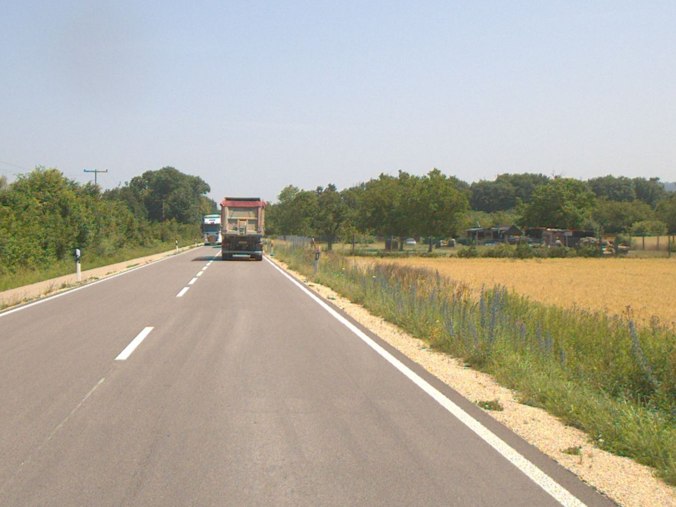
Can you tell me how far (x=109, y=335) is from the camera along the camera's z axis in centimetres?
1449

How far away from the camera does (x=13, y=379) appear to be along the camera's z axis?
33.6 feet

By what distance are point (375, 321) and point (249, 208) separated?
124 feet

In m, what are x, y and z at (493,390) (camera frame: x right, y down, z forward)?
(1.65, 1.39, 10.38)

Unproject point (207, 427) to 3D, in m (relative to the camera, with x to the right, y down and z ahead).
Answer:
(-1.04, 1.32, 7.58)

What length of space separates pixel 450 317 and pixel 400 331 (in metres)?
1.38

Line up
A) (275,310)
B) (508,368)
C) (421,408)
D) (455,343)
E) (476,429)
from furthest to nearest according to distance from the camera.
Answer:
(275,310)
(455,343)
(508,368)
(421,408)
(476,429)

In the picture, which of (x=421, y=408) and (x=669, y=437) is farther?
(x=421, y=408)

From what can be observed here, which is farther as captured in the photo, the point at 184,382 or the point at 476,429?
the point at 184,382

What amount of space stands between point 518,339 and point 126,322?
7.34m

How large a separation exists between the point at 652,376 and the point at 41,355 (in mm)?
7406

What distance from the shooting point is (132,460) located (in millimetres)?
6436

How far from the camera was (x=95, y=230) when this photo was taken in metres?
62.7

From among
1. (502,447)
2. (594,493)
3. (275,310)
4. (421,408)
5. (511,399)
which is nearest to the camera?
(594,493)

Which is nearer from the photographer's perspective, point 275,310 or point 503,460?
point 503,460

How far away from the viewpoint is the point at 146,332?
48.8 feet

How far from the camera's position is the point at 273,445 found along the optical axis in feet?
23.3

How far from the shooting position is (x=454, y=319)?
15909mm

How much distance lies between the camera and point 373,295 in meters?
22.6

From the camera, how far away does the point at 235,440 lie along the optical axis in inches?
285

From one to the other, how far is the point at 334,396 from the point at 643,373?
3.25 metres

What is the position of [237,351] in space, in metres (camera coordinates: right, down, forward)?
(-1.33, 1.24, 12.60)

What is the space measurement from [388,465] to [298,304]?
14899mm
